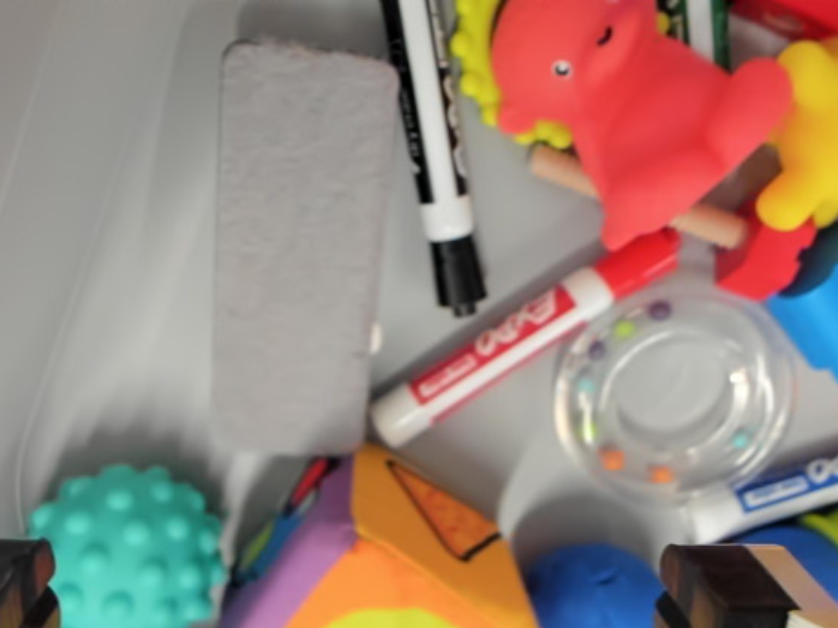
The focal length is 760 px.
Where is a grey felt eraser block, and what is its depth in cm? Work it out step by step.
Pixel: (309, 115)
Endpoints: (293, 454), (311, 49)
Size in pixels = √((311 - 293)² + (454 - 49)²) = 405 px
Actual size ≈ 12.7 cm
Distance = focal length · actual size / size in pixels = 760 · 12.7 / 405 = 23.8 cm
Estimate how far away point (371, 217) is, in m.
0.234
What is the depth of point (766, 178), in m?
0.246
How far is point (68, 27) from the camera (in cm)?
18.0
